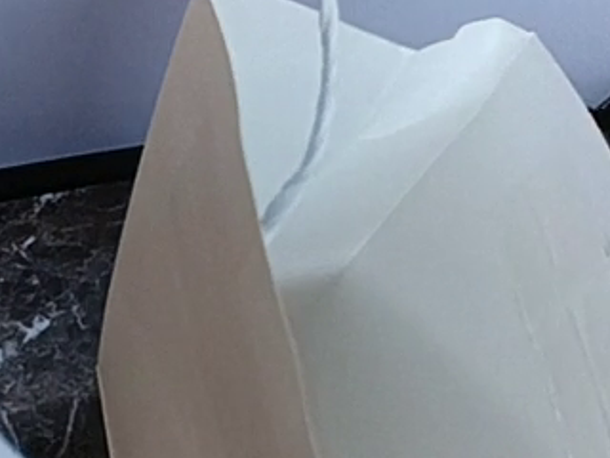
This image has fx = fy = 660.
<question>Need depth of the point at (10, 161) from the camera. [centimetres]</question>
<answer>40.0 centimetres</answer>
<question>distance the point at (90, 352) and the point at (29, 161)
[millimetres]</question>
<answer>139 millimetres</answer>
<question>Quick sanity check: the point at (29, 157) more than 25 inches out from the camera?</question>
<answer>nope</answer>
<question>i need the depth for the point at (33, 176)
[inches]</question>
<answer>15.9 inches</answer>
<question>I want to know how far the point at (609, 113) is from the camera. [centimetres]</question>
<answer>70.8 centimetres</answer>
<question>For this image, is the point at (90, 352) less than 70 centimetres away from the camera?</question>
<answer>yep</answer>
